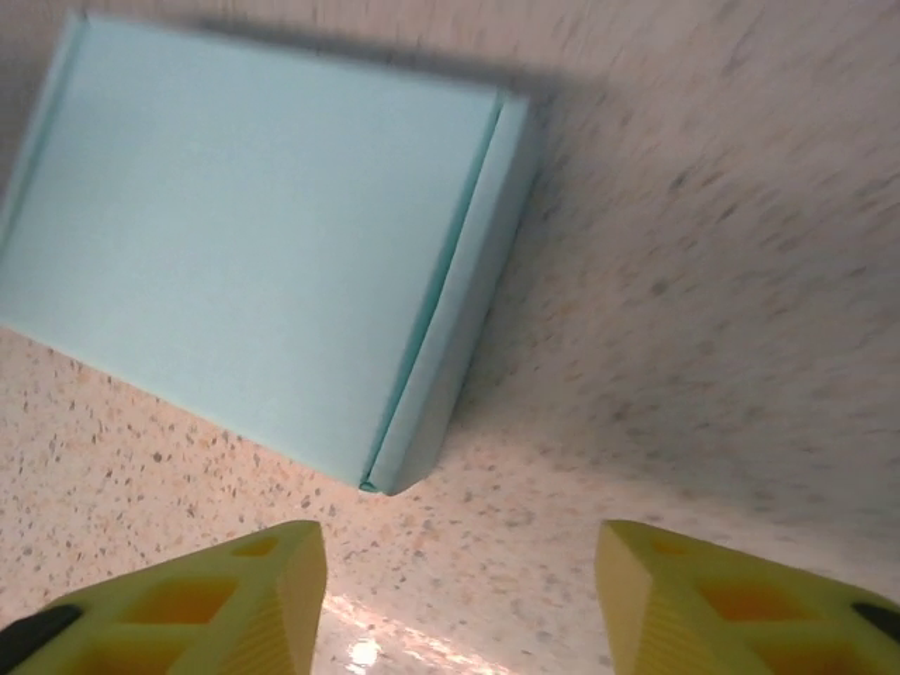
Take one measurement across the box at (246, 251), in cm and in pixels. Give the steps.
Physical span ≈ 10.2 cm
Edges: (191, 410), (314, 55)
Span in the image = √((314 - 191)² + (410 - 55)²) = 376 px
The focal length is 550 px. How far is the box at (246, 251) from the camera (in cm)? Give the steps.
Depth = focal length · physical span / span in the image = 550 · 10.2 / 376 = 14.9 cm
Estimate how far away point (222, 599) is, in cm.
7.1
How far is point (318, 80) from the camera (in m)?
0.147
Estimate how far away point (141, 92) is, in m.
0.164
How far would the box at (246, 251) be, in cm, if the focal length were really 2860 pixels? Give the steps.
Depth = focal length · physical span / span in the image = 2860 · 10.2 / 376 = 77.6 cm
